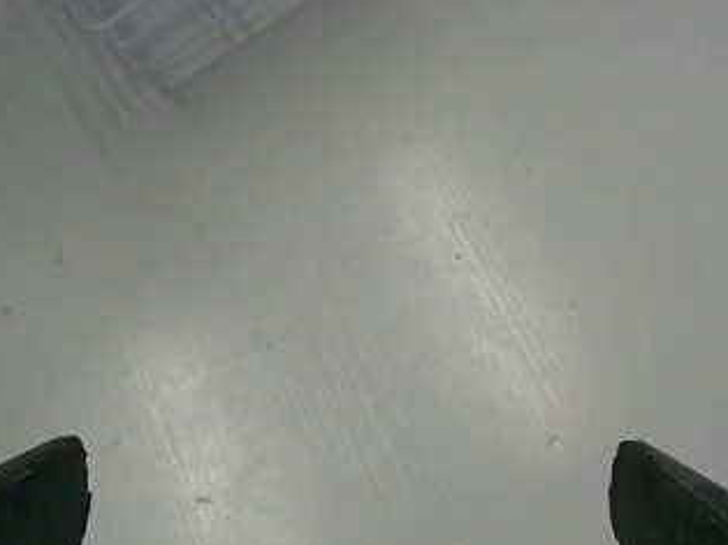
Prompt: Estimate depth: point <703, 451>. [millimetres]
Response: Somewhere near 416 millimetres.

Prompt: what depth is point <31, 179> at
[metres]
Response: Maybe 0.536 metres.

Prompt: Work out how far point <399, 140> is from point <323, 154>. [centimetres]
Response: It's about 4.3 centimetres.

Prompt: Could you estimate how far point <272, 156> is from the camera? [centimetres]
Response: 51.4 centimetres from the camera.

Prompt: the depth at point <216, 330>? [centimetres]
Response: It's about 48.2 centimetres away.

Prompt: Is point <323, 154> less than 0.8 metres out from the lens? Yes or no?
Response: Yes

